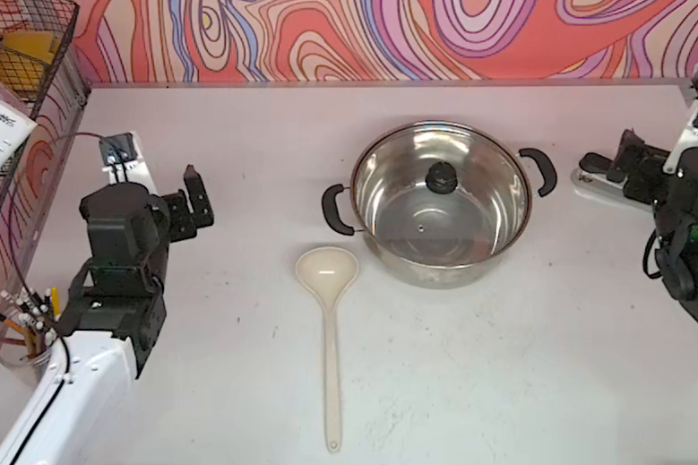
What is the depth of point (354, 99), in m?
1.254
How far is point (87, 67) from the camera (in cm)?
122.1
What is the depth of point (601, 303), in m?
0.947
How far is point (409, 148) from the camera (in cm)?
95.3
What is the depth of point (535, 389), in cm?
87.6
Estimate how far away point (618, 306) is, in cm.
94.7
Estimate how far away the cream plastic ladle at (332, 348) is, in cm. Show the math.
True size ≈ 26.9 cm
Edges: (332, 244), (332, 453)
Size in the image = 453 - 244 = 209 px
Focal length ≈ 660 px
Distance from the camera = focal length * true size / size in the image = 660 * 26.9 / 209 = 84.9 cm
